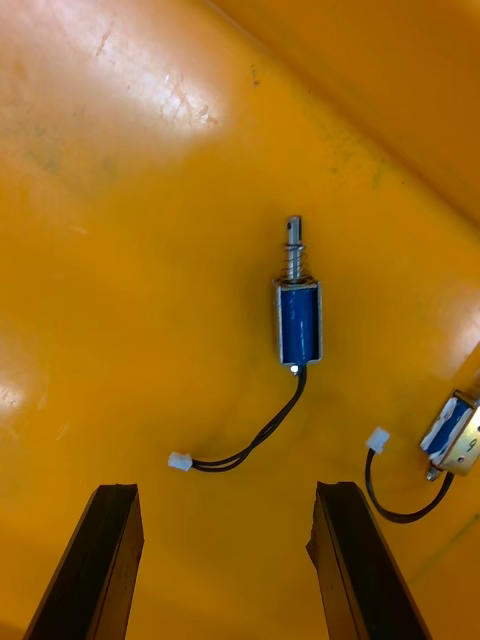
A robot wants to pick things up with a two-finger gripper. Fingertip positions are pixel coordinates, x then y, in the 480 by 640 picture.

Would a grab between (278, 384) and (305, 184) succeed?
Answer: Yes

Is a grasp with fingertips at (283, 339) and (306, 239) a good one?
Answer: No

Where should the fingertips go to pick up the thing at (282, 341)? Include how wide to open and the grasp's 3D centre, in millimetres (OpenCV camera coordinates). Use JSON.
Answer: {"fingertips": [[242, 295], [345, 287]], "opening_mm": 38, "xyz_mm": [23, -7, 142]}

